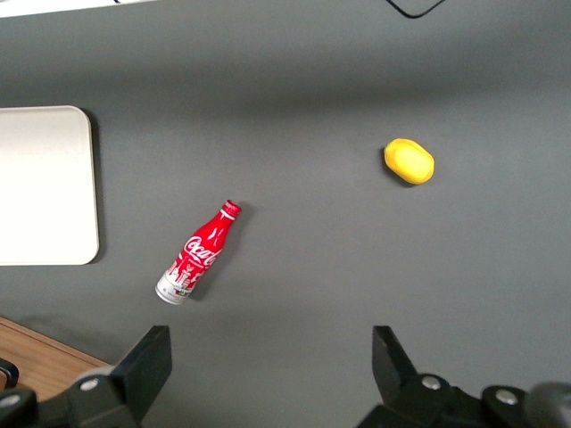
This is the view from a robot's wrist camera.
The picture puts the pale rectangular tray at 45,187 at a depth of 59.6 cm.
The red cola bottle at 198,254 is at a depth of 54.1 cm.
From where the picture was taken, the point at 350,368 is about 58.9 cm away.
